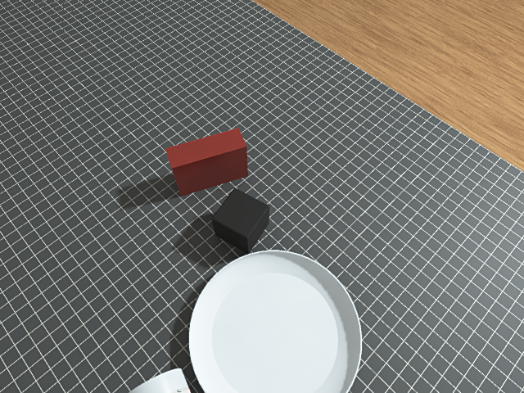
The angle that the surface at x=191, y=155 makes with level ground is 0°.
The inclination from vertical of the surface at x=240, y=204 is 90°.
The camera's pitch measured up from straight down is 30°.
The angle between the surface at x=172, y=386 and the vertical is 48°.
